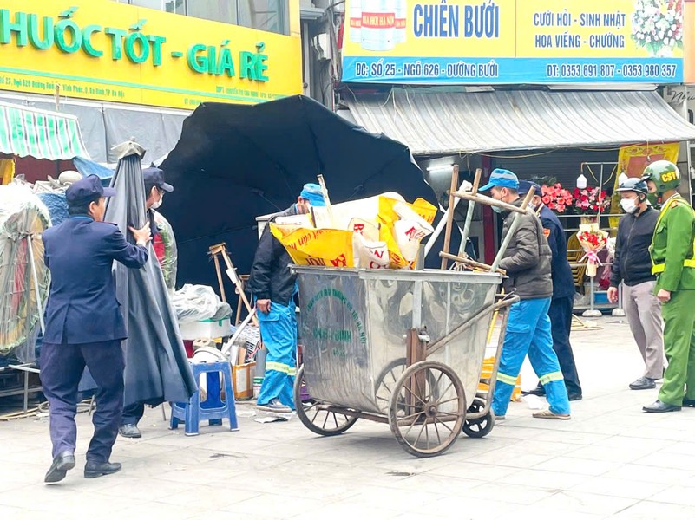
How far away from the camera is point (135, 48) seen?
1456cm

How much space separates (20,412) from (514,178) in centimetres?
445

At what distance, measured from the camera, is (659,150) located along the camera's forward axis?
16.1 meters

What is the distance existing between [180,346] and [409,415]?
1772mm

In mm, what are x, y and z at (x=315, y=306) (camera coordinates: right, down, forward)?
(-215, 311, 6699)

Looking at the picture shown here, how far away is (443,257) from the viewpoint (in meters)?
6.76

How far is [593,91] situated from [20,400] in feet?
39.0

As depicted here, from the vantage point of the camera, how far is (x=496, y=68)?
16609mm

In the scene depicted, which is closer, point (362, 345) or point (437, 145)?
point (362, 345)

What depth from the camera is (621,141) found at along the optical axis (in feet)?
50.8

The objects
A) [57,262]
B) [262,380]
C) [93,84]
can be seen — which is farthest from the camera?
[93,84]

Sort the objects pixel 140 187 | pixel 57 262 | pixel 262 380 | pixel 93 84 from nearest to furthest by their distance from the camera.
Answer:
pixel 57 262
pixel 140 187
pixel 262 380
pixel 93 84

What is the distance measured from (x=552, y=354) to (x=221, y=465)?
2.72 meters

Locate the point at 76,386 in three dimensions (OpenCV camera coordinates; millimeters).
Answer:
(-1626, 758, 6008)

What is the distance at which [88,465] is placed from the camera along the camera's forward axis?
5.96 meters

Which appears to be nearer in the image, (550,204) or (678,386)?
(678,386)

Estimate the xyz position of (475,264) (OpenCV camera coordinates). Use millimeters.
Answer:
(864, 32, 6727)

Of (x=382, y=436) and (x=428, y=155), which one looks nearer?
(x=382, y=436)

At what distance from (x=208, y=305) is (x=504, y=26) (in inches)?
380

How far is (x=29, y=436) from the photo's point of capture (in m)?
7.36

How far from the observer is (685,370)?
7574 millimetres

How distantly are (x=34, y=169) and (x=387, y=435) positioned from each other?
26.0 feet

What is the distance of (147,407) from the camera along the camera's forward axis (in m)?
8.57
